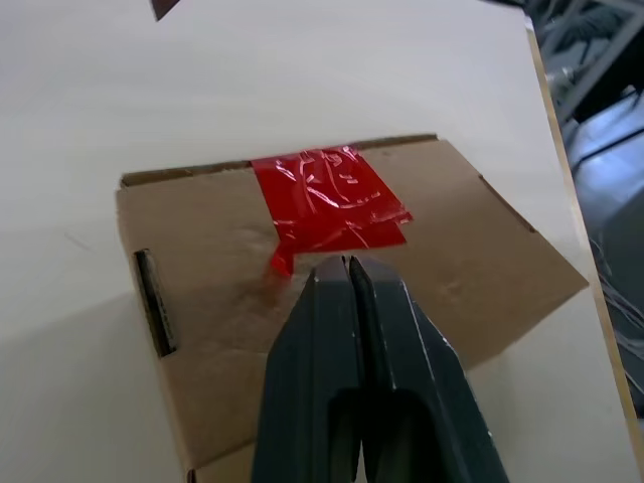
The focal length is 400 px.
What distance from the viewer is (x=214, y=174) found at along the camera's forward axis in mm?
133

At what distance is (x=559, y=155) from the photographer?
1.115 feet

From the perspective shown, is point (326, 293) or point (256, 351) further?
point (256, 351)

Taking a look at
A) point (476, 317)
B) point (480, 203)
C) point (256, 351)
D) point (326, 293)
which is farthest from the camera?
point (480, 203)

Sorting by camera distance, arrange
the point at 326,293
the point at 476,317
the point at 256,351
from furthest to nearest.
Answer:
the point at 476,317 → the point at 256,351 → the point at 326,293

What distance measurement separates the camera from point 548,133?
1.178 ft

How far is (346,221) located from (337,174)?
2.5 centimetres

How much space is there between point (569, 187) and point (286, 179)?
27.2cm

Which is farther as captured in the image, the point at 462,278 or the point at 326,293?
the point at 462,278

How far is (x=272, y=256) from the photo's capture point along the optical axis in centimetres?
11.7

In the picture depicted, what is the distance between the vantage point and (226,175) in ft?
0.441

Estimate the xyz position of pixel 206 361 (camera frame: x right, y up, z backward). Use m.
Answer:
(-0.027, -0.028, -0.094)

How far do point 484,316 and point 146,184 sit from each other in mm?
113

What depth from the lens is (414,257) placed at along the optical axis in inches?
5.21

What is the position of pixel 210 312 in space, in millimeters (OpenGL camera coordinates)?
(-29, -18, -103)

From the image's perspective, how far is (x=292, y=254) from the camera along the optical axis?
0.389 ft

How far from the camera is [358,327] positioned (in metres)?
0.066

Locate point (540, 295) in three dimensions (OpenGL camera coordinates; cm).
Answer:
(7.5, -1.8, -13.4)

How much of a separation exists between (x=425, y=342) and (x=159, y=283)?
7.2 centimetres

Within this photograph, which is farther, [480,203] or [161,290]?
[480,203]

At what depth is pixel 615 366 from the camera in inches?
8.39
